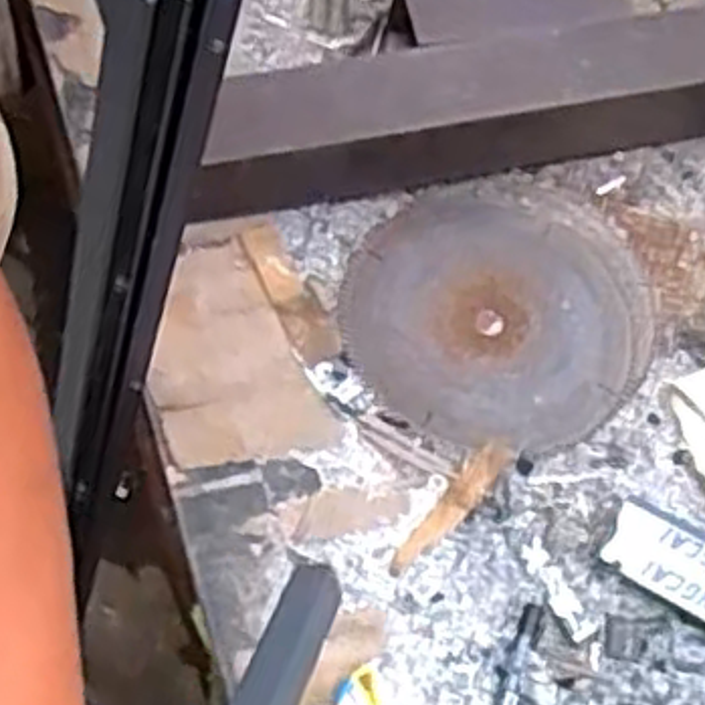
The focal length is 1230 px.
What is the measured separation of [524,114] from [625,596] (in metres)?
0.396

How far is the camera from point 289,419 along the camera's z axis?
3.101 ft

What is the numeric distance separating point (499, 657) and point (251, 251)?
14.91 inches

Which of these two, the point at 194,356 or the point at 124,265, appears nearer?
the point at 124,265

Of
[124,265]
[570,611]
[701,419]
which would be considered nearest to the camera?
[124,265]

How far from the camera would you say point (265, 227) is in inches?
40.35

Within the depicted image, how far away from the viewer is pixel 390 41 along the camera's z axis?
1.110 m

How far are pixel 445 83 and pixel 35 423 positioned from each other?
64.7 cm

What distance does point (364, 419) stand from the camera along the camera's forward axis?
960 mm

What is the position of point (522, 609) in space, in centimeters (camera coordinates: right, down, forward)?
(12.3, 18.6, 90.0)

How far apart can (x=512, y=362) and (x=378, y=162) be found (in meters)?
0.195

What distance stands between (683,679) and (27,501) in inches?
23.86

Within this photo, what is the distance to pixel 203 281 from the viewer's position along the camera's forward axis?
0.992 metres

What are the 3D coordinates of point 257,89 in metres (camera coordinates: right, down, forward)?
(-0.076, -0.208, 0.982)

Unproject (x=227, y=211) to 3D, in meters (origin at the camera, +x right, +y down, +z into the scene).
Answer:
(-0.103, -0.116, 1.009)

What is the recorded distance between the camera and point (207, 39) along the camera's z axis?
1.970ft

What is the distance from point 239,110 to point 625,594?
469mm

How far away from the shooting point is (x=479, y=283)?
1.039m

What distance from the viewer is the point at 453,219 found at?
42.09 inches

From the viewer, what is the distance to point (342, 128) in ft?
3.193

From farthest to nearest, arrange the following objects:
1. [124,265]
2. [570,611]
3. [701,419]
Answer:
[701,419] → [570,611] → [124,265]

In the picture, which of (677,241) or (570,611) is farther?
(677,241)

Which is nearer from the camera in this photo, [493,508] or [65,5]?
[493,508]
